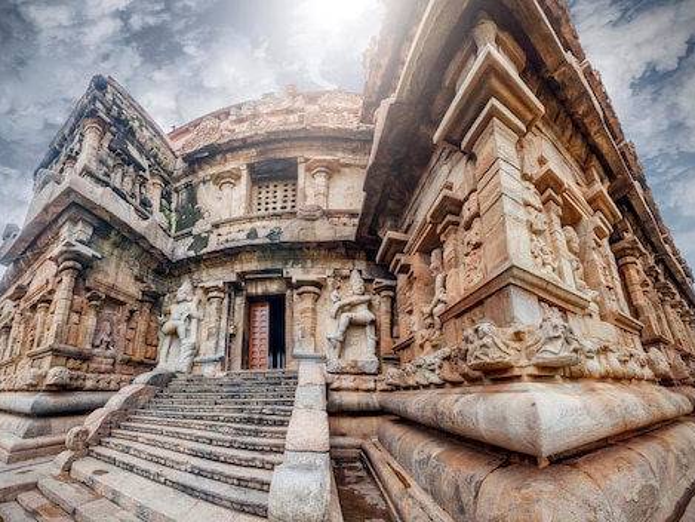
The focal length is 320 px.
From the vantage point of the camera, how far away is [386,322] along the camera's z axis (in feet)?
25.2

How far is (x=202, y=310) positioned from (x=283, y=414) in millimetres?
5496

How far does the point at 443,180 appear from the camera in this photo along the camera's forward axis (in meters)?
4.36

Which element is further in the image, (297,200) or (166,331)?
(297,200)

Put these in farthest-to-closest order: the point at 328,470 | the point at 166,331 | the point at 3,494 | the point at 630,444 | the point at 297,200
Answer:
the point at 297,200 > the point at 166,331 > the point at 3,494 > the point at 328,470 > the point at 630,444

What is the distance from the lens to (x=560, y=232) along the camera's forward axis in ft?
11.0

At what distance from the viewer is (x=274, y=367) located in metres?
10.6

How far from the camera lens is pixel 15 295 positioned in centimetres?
859

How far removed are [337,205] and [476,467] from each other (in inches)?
349

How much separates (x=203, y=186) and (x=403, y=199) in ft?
27.6

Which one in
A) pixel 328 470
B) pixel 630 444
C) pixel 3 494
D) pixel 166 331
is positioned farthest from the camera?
pixel 166 331

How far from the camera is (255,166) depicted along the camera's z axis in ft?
36.1

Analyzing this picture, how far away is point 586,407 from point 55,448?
7.73m

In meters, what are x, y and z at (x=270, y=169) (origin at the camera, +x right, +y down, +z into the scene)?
(-2.78, -3.22, 11.13)

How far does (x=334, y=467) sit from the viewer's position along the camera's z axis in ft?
14.8

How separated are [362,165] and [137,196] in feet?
24.5

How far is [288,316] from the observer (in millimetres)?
8863

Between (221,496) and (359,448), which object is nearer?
(221,496)

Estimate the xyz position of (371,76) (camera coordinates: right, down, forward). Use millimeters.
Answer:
(409, -3421, 5920)

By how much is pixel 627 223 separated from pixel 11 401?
1224cm

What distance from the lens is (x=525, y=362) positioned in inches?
87.1

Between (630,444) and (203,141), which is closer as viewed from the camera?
(630,444)

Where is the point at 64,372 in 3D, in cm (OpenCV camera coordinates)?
(-556, 219, 594)
